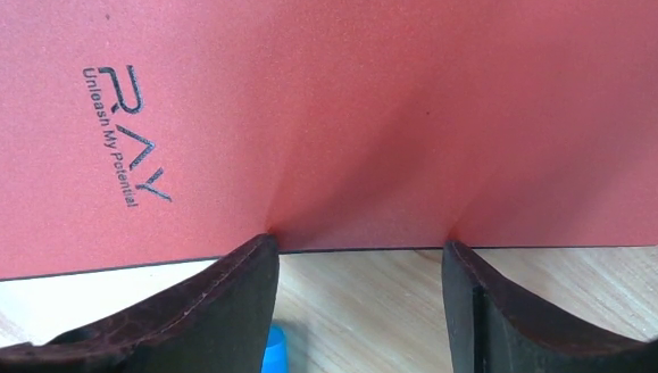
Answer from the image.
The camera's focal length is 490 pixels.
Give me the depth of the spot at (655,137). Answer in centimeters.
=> approx. 12.4 centimetres
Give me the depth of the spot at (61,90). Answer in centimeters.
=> approx. 14.0 centimetres
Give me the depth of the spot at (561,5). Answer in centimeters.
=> approx. 11.5 centimetres
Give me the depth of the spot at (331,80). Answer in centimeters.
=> approx. 13.0 centimetres
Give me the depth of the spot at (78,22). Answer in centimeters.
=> approx. 13.2 centimetres
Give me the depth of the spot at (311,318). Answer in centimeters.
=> approx. 16.7 centimetres
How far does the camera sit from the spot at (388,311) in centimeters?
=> approx. 16.0 centimetres
